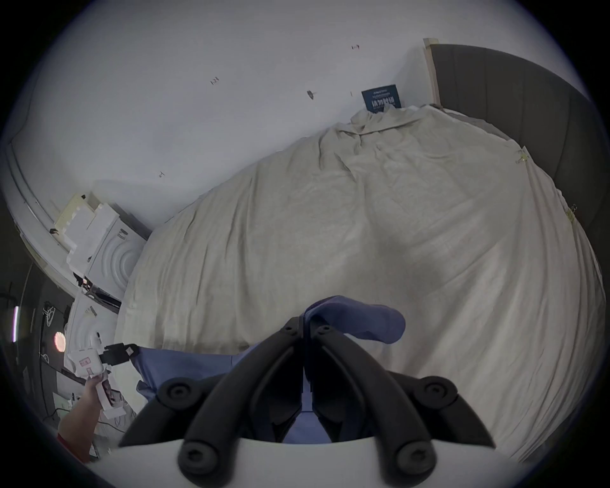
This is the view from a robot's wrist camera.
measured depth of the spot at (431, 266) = 22.9 centimetres
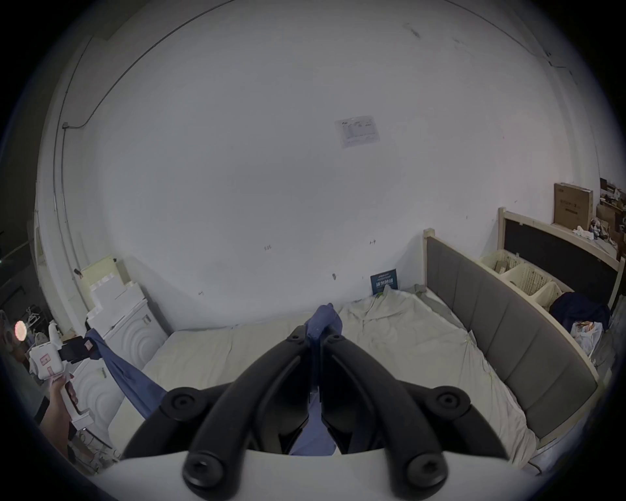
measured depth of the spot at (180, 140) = 85.7 centimetres
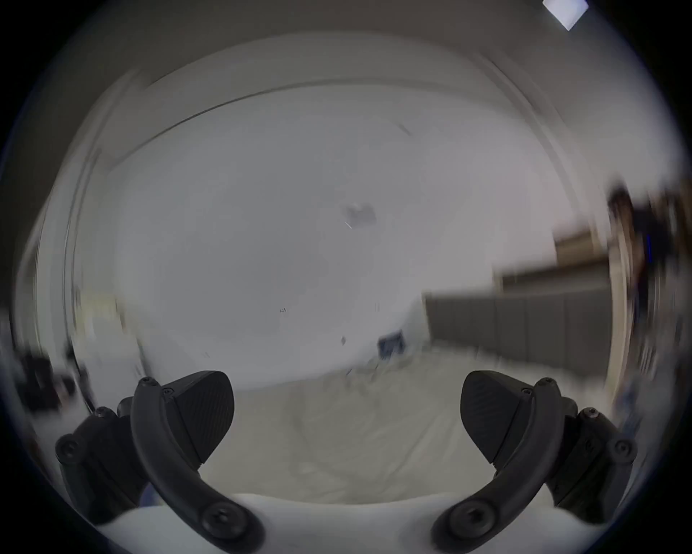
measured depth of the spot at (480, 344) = 75.6 centimetres
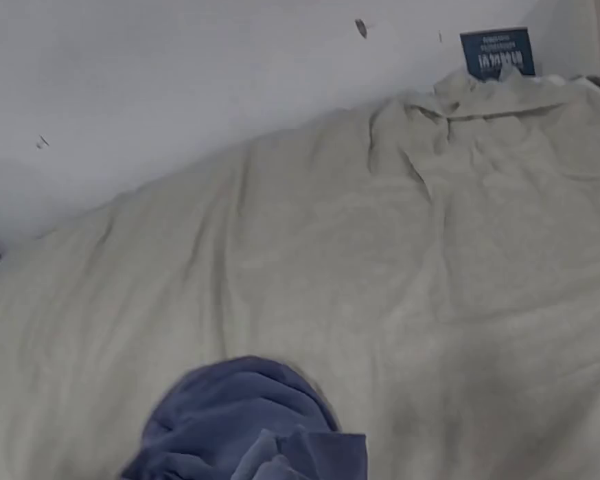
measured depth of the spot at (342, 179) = 65.0 centimetres
